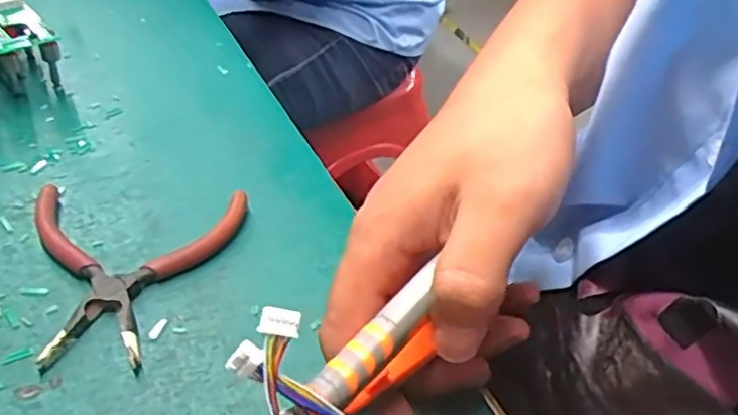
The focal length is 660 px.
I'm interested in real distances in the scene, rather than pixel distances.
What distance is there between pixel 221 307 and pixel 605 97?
0.189 m

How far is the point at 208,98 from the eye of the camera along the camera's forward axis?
44.2 centimetres

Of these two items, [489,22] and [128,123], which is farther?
[489,22]

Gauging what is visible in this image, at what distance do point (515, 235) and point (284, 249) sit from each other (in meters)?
0.158

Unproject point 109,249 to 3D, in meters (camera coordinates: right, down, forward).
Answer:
(-0.130, 0.021, 0.330)

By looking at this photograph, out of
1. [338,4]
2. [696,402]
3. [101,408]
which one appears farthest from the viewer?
[338,4]

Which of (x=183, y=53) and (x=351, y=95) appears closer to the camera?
(x=183, y=53)

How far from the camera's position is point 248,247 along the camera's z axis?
0.340 m

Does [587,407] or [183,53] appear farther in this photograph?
[183,53]

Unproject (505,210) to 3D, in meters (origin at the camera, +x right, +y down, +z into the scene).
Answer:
(0.044, 0.001, 0.213)

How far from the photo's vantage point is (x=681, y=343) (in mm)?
231

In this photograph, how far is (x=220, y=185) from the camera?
37.4 centimetres

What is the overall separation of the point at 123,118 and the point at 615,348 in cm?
31.9

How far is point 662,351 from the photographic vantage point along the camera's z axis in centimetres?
23.3

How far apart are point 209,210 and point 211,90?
126 mm

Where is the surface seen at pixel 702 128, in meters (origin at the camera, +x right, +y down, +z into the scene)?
(0.110, -0.026, 0.219)

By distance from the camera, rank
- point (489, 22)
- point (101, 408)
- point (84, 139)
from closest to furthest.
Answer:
point (101, 408), point (84, 139), point (489, 22)

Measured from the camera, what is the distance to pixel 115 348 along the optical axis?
285 millimetres

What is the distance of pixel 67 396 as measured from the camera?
266mm

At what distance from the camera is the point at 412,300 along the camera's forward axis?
22.6cm

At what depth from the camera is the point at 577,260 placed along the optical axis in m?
0.284

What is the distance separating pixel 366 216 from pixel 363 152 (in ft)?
2.326

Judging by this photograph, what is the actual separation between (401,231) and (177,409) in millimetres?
118
